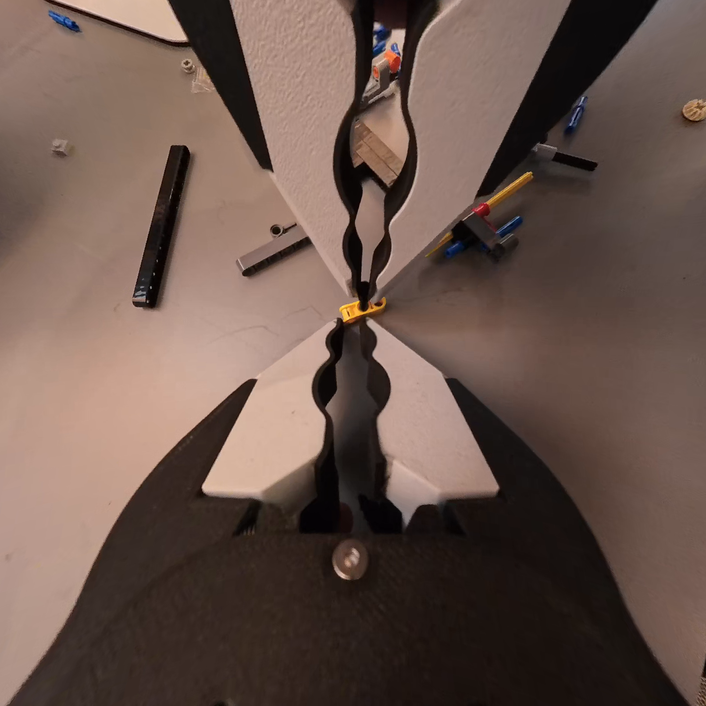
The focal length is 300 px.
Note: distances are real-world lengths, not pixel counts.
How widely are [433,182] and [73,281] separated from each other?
200mm

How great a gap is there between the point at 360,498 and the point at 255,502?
84mm

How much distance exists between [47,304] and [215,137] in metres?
0.14

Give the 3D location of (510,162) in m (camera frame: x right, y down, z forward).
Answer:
(0.039, -0.047, 0.073)

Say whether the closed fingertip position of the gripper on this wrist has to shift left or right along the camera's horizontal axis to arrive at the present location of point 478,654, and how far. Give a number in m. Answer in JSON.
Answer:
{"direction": "right", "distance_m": 0.017}

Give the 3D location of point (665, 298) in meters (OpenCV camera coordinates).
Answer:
(0.156, -0.027, 0.148)

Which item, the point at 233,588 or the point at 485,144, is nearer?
the point at 233,588

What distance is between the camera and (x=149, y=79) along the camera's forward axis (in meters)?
0.20

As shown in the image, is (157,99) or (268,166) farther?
(157,99)

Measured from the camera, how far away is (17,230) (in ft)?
0.58

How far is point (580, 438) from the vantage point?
136 mm

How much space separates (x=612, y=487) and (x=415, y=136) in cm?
16.1

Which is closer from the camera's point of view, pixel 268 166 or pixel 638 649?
pixel 638 649

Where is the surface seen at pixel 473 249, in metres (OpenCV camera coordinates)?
(0.065, -0.055, 0.159)

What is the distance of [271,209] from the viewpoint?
172 millimetres

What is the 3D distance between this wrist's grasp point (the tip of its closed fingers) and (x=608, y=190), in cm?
15.9

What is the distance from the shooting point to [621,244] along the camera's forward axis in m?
0.15

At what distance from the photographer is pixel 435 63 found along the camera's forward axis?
2.37 inches

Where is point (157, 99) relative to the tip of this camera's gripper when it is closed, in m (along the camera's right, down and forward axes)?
(-0.128, -0.151, 0.043)

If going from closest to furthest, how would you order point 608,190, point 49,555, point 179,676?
point 179,676 < point 49,555 < point 608,190

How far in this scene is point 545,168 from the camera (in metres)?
0.17

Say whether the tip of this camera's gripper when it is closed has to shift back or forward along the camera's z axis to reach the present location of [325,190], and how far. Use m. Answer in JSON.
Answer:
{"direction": "back", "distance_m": 0.065}

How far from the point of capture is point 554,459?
0.13m

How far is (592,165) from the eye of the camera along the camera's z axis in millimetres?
160

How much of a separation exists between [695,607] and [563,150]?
8.86 inches

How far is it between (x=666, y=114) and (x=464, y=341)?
183 millimetres

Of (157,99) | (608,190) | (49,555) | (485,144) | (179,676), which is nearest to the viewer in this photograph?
(179,676)
